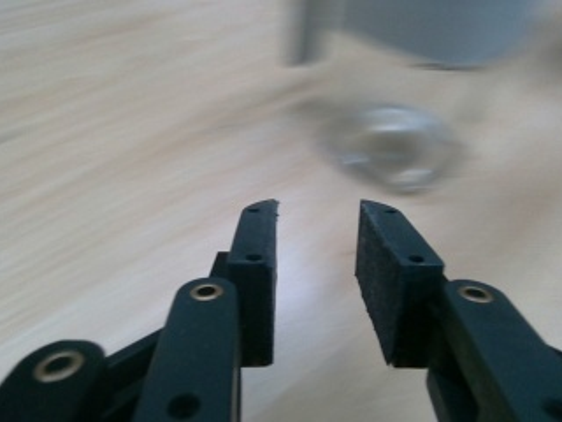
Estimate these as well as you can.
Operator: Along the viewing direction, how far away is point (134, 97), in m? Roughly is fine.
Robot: About 0.25 metres from the camera.
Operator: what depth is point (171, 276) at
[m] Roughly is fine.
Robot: Roughly 0.16 metres.
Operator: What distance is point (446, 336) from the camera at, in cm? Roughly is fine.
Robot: It's 7 centimetres away.
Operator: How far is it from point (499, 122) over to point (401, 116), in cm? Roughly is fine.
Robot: It comes to 6 centimetres.
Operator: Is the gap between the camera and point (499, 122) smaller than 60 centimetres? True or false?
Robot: True.
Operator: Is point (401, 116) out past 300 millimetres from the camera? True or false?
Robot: False.
